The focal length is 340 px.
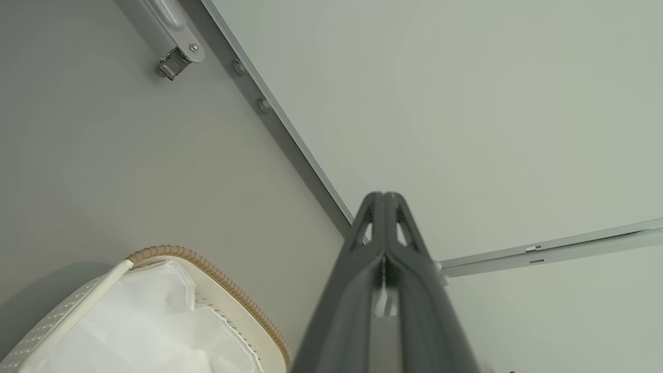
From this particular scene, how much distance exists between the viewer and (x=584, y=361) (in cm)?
89.7

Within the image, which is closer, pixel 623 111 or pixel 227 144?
pixel 623 111

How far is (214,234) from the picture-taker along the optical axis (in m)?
0.64

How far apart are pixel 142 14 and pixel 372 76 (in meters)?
0.42

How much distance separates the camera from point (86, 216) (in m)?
0.48

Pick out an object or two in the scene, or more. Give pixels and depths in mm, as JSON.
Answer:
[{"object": "basket", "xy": [100, 287], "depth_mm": 358}]

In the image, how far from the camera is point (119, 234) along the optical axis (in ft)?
1.67

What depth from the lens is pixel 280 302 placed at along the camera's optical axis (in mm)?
710

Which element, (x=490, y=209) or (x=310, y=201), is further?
(x=310, y=201)

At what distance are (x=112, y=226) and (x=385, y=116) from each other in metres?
0.51

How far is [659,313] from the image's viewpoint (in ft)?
2.40

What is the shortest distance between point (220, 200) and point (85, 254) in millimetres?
250

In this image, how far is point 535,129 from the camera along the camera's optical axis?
2.047 ft

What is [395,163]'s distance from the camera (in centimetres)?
75.3

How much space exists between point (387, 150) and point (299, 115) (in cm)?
21.0

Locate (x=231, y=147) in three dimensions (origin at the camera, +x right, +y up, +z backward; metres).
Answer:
(-0.212, 0.083, -0.757)

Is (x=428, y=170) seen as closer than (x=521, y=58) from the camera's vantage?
No

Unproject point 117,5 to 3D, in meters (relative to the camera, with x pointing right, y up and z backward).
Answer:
(-0.375, 0.320, -0.638)
